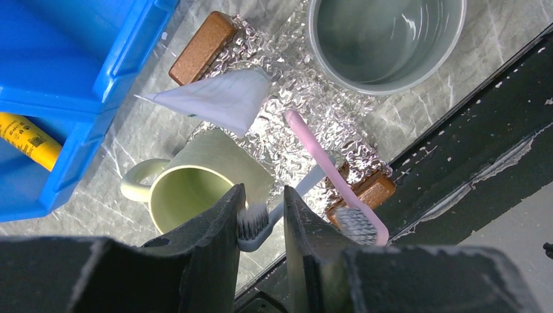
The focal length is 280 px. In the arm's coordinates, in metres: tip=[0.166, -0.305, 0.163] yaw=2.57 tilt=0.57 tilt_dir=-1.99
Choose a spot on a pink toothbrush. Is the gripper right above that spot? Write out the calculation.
Pink toothbrush: at (358, 229)
Going straight down, the gripper lands at: (264, 191)
Offset right in the picture ~ 0.044 m
Offset up in the picture ~ 0.001 m
Picture right, in the arm's axes = (cos(yaw), sin(yaw)) = (cos(2.57), sin(2.57)) = (-0.841, 0.541)
Picture up, in the arm's axes = (-sin(yaw), cos(yaw)) = (-0.541, -0.841)
Move = offset right * picture right + offset up * picture up = 0.044 * (-0.841, 0.541) + 0.001 * (-0.541, -0.841) = (-0.038, 0.023) m
Target = tip + move = (0.166, -0.305) + (-0.038, 0.023) = (0.128, -0.282) m
Length of the move = sqrt((-0.038)**2 + 0.023**2) = 0.044 m
Lined up (within 0.02 m)? 0.044 >= 0.02, so no
